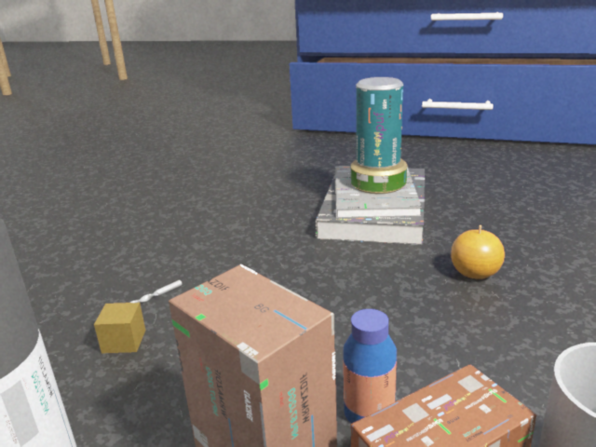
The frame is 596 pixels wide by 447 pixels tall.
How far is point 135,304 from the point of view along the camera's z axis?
592 millimetres

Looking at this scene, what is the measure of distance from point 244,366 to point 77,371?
0.302 m

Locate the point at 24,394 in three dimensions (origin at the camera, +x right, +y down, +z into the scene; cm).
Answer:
(-16.8, 10.5, 33.5)

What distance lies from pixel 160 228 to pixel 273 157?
1.130ft

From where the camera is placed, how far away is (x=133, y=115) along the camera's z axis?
148.4cm

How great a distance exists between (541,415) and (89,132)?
47.33 inches

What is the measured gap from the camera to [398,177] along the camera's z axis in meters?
0.801

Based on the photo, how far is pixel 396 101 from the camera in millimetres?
762

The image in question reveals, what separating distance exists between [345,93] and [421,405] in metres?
0.892

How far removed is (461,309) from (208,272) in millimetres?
321

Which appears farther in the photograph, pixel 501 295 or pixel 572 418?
pixel 501 295

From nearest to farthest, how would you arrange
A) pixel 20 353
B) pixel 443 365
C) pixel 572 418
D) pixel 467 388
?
pixel 20 353 < pixel 572 418 < pixel 467 388 < pixel 443 365

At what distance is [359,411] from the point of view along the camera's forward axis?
0.461 metres

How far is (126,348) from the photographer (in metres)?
0.576

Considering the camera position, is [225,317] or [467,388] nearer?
[225,317]

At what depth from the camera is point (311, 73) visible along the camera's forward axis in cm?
118.6

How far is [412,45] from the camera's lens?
1163 mm

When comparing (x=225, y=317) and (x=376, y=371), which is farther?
(x=376, y=371)

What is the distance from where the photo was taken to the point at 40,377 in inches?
13.72

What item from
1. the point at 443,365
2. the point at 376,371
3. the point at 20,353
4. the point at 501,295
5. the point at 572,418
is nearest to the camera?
the point at 20,353

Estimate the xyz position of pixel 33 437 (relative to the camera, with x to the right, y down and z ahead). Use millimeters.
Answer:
(-167, 136, 346)

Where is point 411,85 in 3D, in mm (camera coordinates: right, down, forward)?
(234, -286, 1127)

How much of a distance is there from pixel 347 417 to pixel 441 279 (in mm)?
257
